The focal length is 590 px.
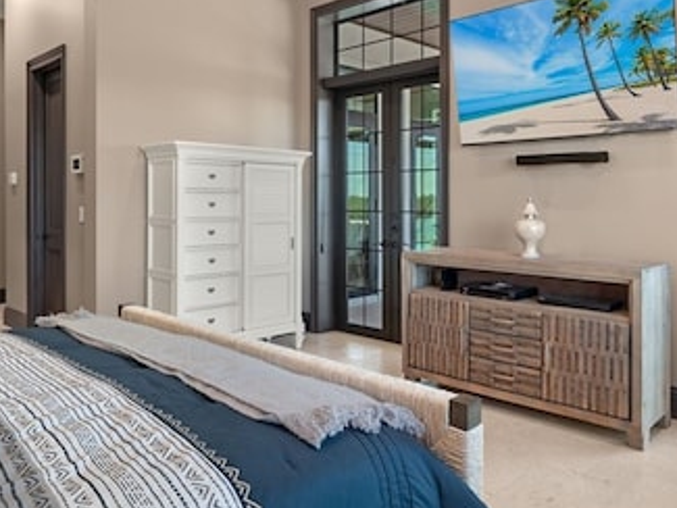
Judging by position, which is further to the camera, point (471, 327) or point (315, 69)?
point (315, 69)

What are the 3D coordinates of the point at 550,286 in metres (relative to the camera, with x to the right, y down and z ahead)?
(1.33, 0.20, 3.53)

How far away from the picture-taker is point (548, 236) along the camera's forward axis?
11.9 feet

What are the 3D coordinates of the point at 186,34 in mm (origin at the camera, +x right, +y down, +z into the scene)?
(-1150, -1733, 4786)

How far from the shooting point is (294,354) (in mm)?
2044

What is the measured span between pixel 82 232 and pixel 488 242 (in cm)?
297

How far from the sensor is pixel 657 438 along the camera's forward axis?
2.91 m

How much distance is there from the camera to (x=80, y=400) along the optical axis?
5.70 feet

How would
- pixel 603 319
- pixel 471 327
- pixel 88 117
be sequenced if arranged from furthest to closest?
1. pixel 88 117
2. pixel 471 327
3. pixel 603 319

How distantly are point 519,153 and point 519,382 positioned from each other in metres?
1.49

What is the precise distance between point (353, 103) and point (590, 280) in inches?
121

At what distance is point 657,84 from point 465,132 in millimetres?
1374

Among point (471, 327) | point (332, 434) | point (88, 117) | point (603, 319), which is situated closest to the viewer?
point (332, 434)

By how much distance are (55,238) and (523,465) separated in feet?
14.1

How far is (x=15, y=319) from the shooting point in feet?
19.9

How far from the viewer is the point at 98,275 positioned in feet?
14.9

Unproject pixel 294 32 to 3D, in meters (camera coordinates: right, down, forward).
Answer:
(-0.37, -2.04, 5.41)

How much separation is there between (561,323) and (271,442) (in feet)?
7.14

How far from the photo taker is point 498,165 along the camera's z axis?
3.92 metres

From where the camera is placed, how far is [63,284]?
519 cm

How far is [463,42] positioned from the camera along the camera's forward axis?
3.95 meters
